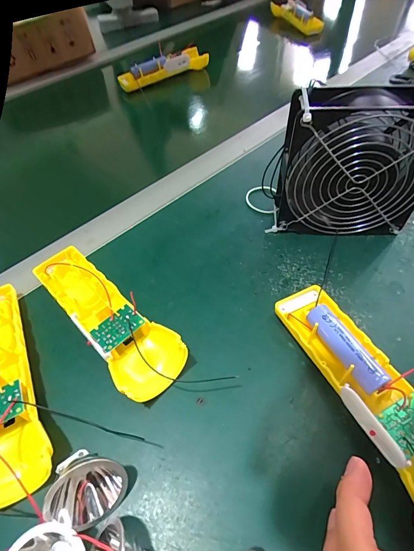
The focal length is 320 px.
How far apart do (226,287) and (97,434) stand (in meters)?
0.152

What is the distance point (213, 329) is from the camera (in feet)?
0.866

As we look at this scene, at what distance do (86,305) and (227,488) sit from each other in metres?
0.171

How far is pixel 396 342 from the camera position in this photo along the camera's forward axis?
24.6cm

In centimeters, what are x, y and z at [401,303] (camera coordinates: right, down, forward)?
(16.4, 2.4, 26.8)

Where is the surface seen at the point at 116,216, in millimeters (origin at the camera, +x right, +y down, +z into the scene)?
(-101, -65, 352)

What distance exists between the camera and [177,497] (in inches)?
7.72

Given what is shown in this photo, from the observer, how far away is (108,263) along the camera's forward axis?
0.307 metres

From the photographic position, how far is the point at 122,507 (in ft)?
0.635

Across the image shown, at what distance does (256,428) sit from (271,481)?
1.24 inches

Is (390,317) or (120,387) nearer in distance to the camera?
(120,387)

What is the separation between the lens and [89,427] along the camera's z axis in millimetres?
221

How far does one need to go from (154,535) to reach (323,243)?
0.267 m

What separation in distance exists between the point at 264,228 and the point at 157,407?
19.5 cm

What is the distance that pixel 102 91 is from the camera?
0.689 meters

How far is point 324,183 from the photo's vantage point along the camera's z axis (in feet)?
0.885

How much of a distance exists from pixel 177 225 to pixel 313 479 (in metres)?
0.248

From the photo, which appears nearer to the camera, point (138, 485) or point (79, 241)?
point (138, 485)

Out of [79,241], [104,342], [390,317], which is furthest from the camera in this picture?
[79,241]

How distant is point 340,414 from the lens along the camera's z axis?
0.712 feet

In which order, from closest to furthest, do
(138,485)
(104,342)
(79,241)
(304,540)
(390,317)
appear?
(304,540) → (138,485) → (104,342) → (390,317) → (79,241)

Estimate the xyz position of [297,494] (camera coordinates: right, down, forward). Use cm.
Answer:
(5.5, 13.3, 19.2)

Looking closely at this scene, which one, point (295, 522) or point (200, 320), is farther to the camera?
point (200, 320)
